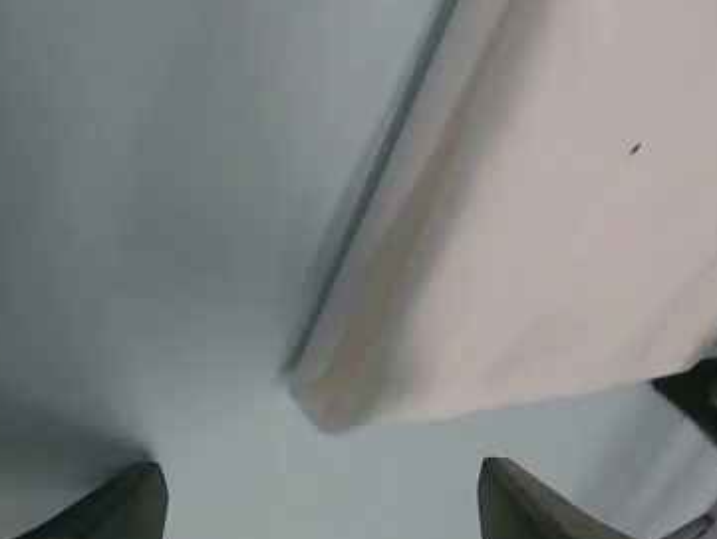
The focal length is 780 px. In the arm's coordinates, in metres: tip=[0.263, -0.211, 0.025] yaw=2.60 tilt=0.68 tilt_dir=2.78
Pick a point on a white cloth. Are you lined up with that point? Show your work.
White cloth: pixel (660, 74)
Spot straight below the gripper: (249, 413)
Error right in the picture ≈ 0.096 m
Error up in the picture ≈ 0.051 m
Picture right, in the arm's axes = (cos(yaw), sin(yaw)) = (cos(2.60), sin(2.60)) = (-0.857, 0.516)
Picture up, in the arm's axes = (-sin(yaw), cos(yaw)) = (-0.516, -0.857)
Move = error right × picture right + error up × picture up = 0.096 × (-0.857, 0.516) + 0.051 × (-0.516, -0.857) = (-0.109, 0.006) m
Target = tip + move = (0.263, -0.211) + (-0.109, 0.006) = (0.154, -0.205) m
Length of the move = √((-0.109)² + 0.006²) = 0.109 m
Lined up (within 0.02 m)? 0.109 ≥ 0.02, so no
